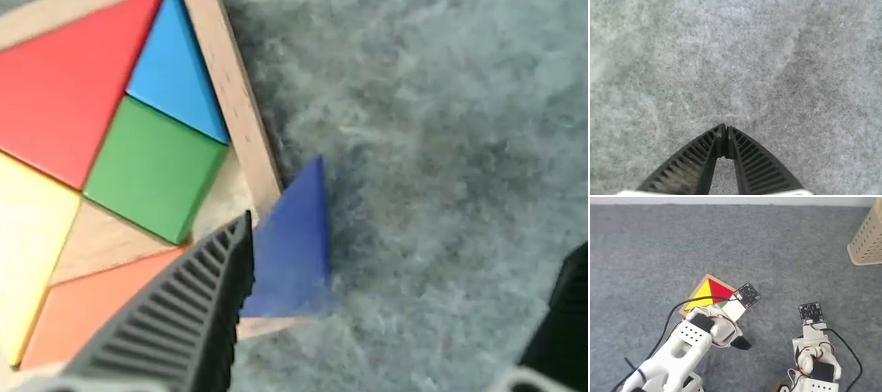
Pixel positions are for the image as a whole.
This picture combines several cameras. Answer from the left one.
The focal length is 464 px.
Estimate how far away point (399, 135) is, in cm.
14.3
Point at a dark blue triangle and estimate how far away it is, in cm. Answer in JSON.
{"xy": [291, 241], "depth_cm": 14.1}
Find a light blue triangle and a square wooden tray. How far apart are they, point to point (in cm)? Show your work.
Light blue triangle: pixel (172, 67), depth ≈ 14.1 cm
Square wooden tray: pixel (227, 59), depth ≈ 14.0 cm
Difference in the image plane ≈ 1.7 cm
Depth difference = 14.1 - 14.0 = 0.1 cm
Distance = √(difference in the image plane² + depth difference²) = √(1.7² + 0.1²) = 1.7 cm
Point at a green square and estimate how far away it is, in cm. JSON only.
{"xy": [152, 168], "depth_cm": 14.5}
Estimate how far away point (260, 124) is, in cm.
14.3
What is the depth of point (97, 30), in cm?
14.1
